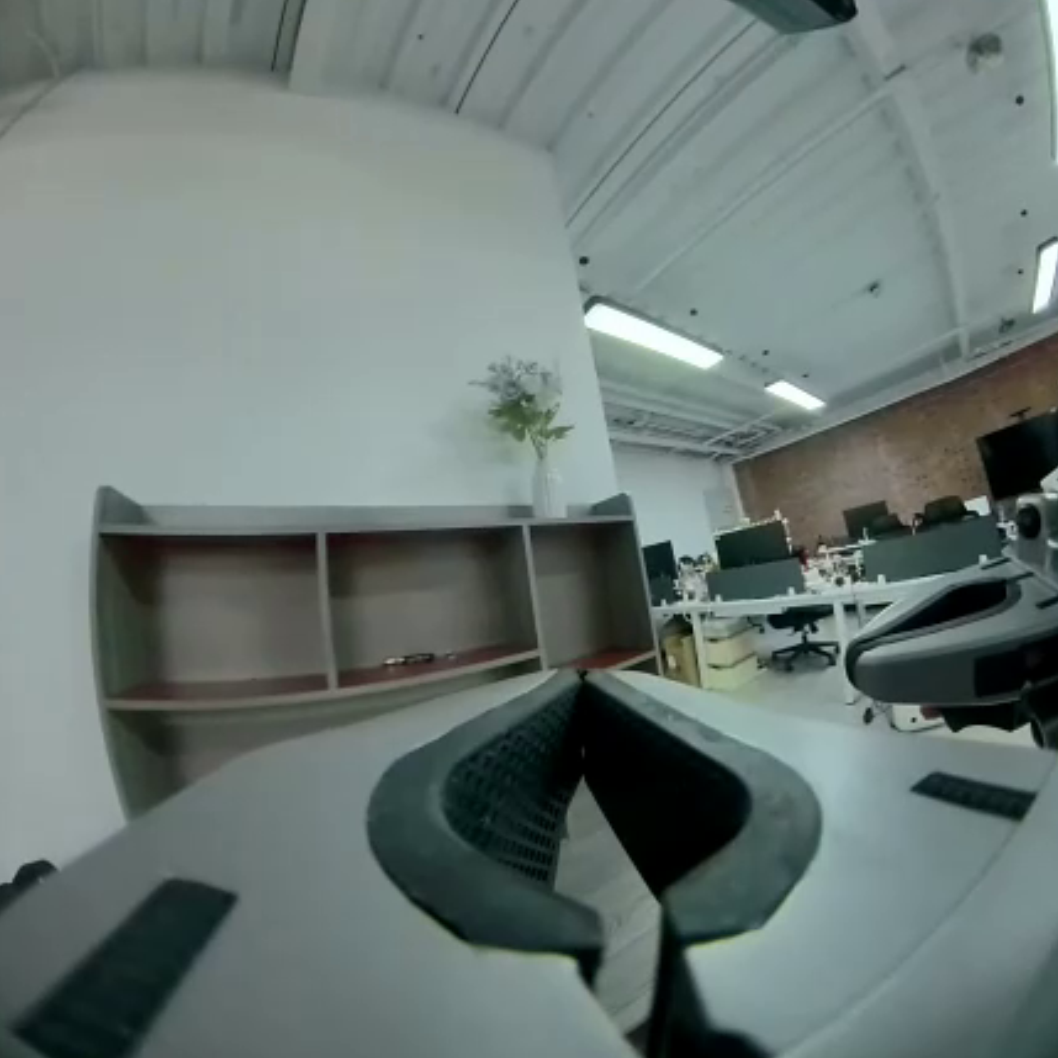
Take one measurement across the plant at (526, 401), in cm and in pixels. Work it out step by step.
Real size ~ 18.3 cm
Edge pixels: (499, 429), (555, 373)
Size in the image = sqrt((555 - 499)**2 + (429 - 373)**2) = 79 px
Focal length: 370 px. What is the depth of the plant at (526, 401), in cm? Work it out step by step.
Distance = focal length * real size / size in the image = 370 * 18.3 / 79 = 85.7 cm
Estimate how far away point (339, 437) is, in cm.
77.1
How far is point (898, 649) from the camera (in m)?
0.140
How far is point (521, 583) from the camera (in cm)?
75.1
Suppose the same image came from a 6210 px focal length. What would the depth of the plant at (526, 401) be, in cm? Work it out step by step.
Distance = focal length * real size / size in the image = 6210 * 18.3 / 79 = 1438.5 cm
